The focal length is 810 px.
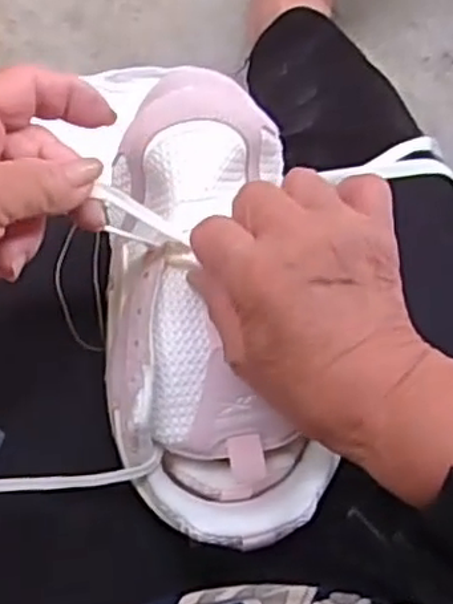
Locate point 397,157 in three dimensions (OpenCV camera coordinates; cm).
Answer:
(9.1, -7.7, 43.4)

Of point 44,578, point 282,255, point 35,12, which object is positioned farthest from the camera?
point 35,12

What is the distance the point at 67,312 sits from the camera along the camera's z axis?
386mm

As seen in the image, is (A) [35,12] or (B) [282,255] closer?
(B) [282,255]

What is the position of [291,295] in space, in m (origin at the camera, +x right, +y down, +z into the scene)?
(0.024, -0.003, 0.300)

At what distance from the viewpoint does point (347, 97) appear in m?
0.53

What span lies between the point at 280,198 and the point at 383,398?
0.301 feet

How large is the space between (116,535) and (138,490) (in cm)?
2.3

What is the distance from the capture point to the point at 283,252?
30.4 centimetres

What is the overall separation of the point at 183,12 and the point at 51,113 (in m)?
0.53

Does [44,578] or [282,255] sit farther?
[44,578]

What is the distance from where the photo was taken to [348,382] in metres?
0.30

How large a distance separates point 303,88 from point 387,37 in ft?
0.92

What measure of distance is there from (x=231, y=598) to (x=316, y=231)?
15.9cm

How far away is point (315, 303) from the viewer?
304 mm

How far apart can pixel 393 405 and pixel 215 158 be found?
155 millimetres

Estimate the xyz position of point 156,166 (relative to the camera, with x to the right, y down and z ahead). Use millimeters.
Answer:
(-34, -66, 388)

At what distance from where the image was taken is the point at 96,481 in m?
0.37

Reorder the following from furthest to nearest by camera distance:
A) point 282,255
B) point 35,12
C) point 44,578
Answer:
point 35,12
point 44,578
point 282,255

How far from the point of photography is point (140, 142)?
0.40 meters

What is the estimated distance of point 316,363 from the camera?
300 mm

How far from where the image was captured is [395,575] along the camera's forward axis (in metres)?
0.37

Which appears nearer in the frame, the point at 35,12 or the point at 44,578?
the point at 44,578
